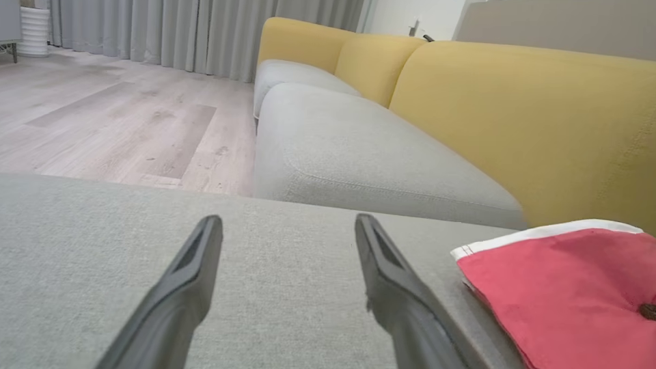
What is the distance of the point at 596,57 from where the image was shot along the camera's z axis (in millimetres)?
817

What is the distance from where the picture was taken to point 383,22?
284.6cm

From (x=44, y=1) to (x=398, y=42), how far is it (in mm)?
3140

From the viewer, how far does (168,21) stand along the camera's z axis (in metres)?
3.13

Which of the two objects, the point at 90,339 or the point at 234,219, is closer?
the point at 90,339

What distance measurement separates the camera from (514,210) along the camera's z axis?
75.0 cm

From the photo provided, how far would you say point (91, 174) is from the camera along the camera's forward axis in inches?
40.74

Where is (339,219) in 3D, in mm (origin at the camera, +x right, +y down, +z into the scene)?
(13, 42, 405)

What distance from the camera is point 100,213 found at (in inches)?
11.39

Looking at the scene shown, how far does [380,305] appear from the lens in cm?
8.5

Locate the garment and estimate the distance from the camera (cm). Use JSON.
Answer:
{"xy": [573, 307], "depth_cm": 25.4}

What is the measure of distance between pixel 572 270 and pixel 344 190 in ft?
1.29

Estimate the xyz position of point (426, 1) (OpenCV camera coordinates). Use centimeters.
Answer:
(59.7, -113.1, 216.9)

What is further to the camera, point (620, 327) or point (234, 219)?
point (234, 219)

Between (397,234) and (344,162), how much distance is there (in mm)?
307

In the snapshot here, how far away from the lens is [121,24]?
303.9cm

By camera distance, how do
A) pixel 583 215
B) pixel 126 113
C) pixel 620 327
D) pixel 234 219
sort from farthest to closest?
pixel 126 113, pixel 583 215, pixel 234 219, pixel 620 327

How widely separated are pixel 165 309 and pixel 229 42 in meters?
3.71
